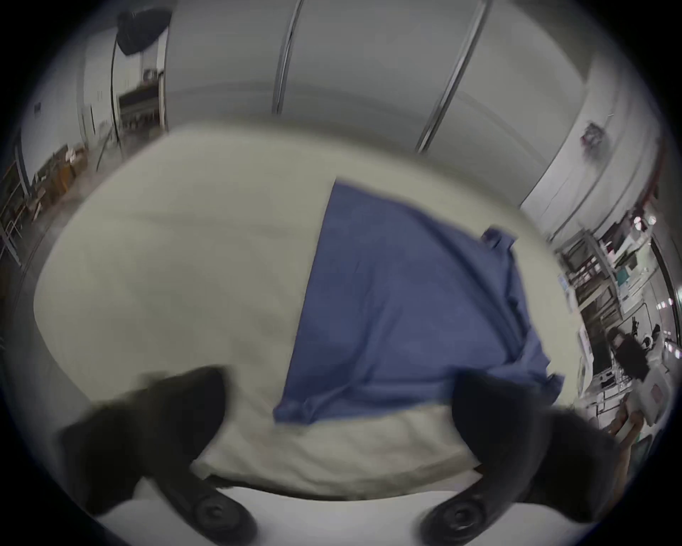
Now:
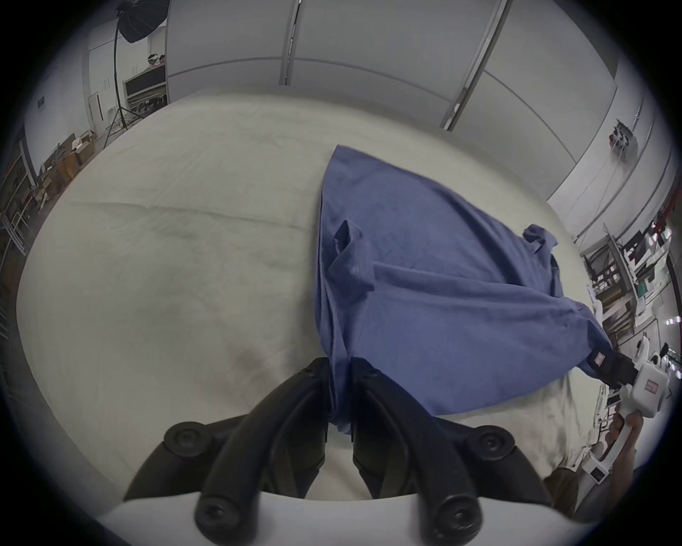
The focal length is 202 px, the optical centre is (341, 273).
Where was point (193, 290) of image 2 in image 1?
[252, 277]
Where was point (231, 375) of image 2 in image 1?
[284, 327]
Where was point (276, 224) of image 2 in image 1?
[302, 236]
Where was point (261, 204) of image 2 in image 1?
[290, 223]
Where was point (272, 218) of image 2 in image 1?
[299, 233]
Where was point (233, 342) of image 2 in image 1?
[284, 307]
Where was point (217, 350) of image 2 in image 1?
[274, 312]
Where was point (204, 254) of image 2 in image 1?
[256, 255]
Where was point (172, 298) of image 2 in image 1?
[236, 283]
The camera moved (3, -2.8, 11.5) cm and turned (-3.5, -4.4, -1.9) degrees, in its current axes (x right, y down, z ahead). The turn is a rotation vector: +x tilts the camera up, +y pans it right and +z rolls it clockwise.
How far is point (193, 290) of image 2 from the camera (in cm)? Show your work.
Same point in image 1: (252, 277)
Lens distortion: too large to triangulate
Depth by eye ≈ 14.6 cm
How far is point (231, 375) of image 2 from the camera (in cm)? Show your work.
Same point in image 1: (284, 327)
Lens distortion: too large to triangulate
Depth by eye ≈ 12.5 cm
